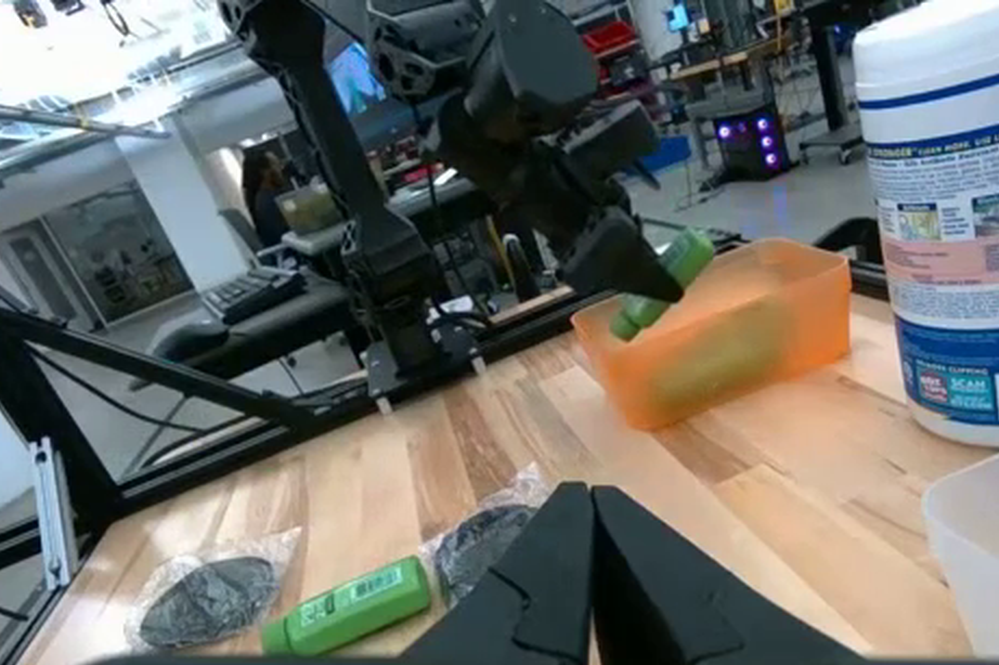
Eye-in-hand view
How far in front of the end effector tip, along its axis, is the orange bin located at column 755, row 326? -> About 0.368 metres
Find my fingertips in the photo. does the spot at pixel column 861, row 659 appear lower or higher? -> Lower
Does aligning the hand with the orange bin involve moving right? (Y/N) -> Y
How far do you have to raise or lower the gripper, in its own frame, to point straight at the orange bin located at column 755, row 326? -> 0.069 metres down
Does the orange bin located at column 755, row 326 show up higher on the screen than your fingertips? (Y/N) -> Y
